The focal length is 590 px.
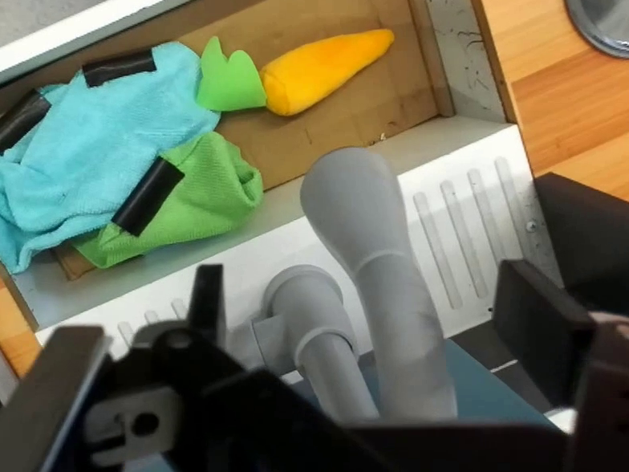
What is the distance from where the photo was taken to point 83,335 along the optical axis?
0.111 m

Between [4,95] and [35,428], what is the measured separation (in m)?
0.382

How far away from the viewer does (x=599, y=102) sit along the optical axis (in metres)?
0.380

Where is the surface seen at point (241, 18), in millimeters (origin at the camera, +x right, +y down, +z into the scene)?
(-53, -155, 414)

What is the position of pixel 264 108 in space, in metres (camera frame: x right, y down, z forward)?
(-0.039, -0.097, 0.445)

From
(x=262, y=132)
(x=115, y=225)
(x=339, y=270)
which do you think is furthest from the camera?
(x=262, y=132)

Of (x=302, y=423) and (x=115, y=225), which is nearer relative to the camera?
(x=302, y=423)

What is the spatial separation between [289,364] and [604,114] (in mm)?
250

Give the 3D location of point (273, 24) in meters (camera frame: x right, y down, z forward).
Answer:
(-0.030, -0.152, 0.419)

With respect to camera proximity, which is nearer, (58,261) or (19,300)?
(19,300)

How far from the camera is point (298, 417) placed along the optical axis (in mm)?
88

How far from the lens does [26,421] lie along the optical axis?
0.088m

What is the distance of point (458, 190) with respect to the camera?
38.1 centimetres

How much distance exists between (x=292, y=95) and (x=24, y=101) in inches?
7.31

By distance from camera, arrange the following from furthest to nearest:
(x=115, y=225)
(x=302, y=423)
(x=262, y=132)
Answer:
(x=262, y=132) > (x=115, y=225) > (x=302, y=423)

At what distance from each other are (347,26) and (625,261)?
0.239 metres

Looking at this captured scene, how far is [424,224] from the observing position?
0.383 metres

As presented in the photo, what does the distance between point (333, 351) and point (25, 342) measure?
0.204m

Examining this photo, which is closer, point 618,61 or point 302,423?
point 302,423

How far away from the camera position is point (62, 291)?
420 mm

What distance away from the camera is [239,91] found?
0.399 m

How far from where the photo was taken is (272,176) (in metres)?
0.464

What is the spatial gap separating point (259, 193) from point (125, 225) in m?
0.085
